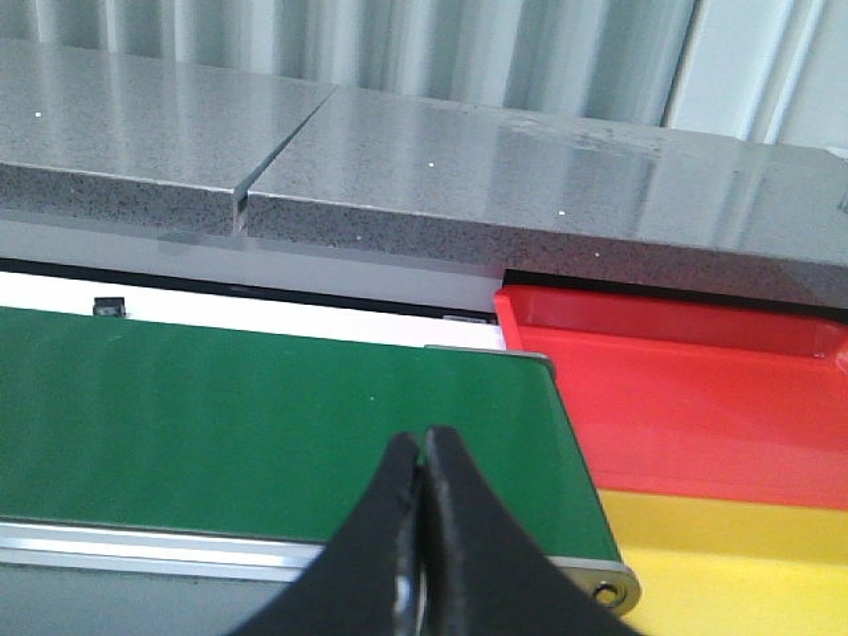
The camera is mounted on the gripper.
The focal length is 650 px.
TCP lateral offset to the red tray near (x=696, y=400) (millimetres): right by 202
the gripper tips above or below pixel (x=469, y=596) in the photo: above
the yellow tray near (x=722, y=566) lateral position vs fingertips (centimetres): right by 15.4
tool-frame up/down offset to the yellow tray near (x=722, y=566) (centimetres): down by 18.0
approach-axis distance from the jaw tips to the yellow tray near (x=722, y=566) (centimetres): 17.8
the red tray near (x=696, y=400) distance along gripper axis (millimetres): 340
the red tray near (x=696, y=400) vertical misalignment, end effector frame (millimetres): down by 172
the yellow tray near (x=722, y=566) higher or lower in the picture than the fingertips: lower
